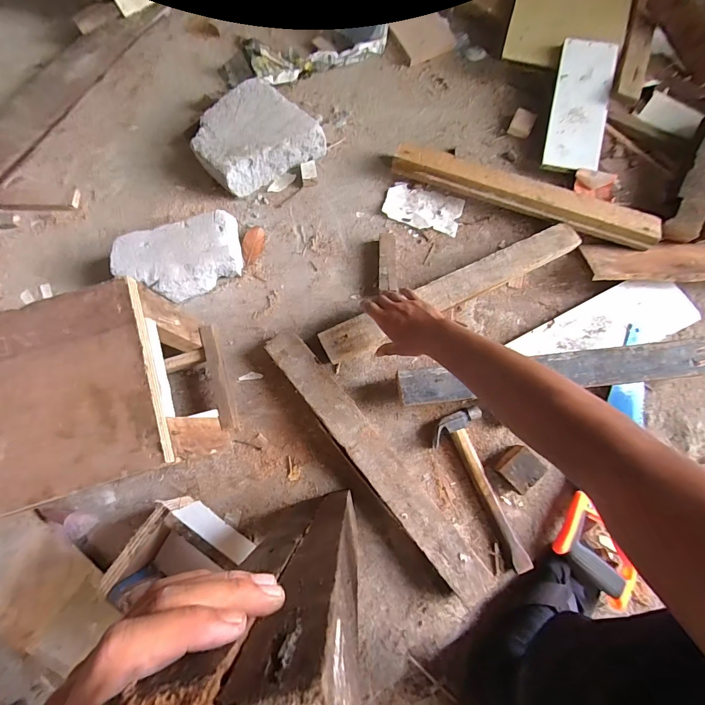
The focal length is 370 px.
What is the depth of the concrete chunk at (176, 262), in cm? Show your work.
Opposite edges: (109, 271), (239, 237)
Physical span across the view: about 23.9 cm
Span in the image = sqrt((239 - 109)^2 + (271 - 237)^2) = 134 px
Depth = focal length * physical span / span in the image = 370 * 23.9 / 134 = 66.0 cm
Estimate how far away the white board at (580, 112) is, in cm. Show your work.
Opposite edges: (592, 40), (568, 171)
Physical span across the view: about 25.8 cm
Span in the image = sqrt((592 - 568)^2 + (171 - 40)^2) = 133 px
Depth = focal length * physical span / span in the image = 370 * 25.8 / 133 = 71.8 cm
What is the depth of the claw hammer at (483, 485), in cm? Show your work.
Opposite edges: (461, 409), (517, 574)
Physical span across the view: about 27.6 cm
Span in the image = sqrt((517 - 461)^2 + (574 - 409)^2) = 174 px
Depth = focal length * physical span / span in the image = 370 * 27.6 / 174 = 58.7 cm
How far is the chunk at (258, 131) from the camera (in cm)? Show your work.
Opposite edges: (201, 165), (304, 110)
Physical span across the view: about 22.4 cm
Span in the image = sqrt((304 - 201)^2 + (165 - 110)^2) = 117 px
Depth = focal length * physical span / span in the image = 370 * 22.4 / 117 = 70.8 cm
